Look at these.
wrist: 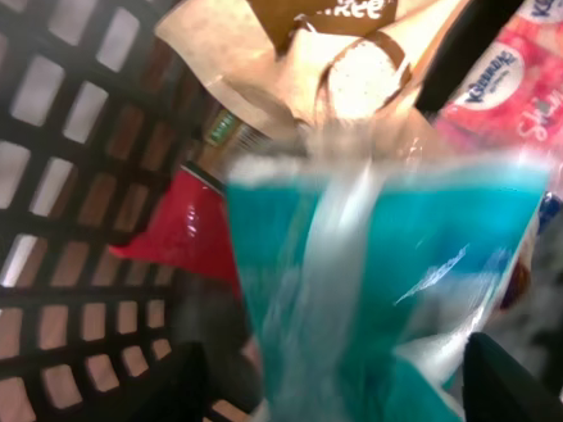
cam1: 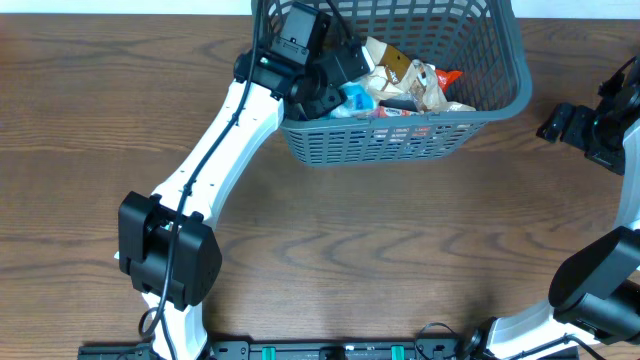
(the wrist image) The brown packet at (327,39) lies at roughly 193 mm from the camera.
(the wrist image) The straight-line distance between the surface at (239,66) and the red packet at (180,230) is 92 mm.
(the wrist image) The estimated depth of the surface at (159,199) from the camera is 235 mm.
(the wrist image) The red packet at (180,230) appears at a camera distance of 232 mm.
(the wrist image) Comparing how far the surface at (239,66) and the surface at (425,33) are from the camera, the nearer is the surface at (425,33).
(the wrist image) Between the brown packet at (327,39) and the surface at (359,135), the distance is 49 mm.
